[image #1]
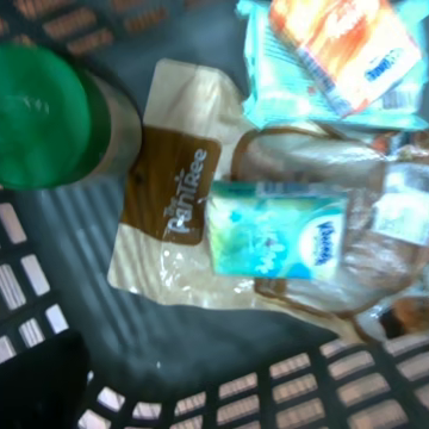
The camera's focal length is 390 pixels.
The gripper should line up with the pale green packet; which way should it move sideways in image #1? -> right
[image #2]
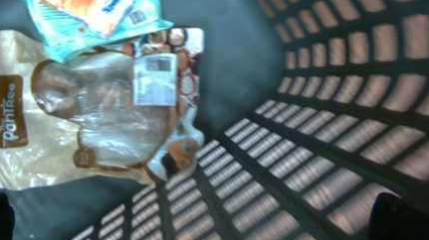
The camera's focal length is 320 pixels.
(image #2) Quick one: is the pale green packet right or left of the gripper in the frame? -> left
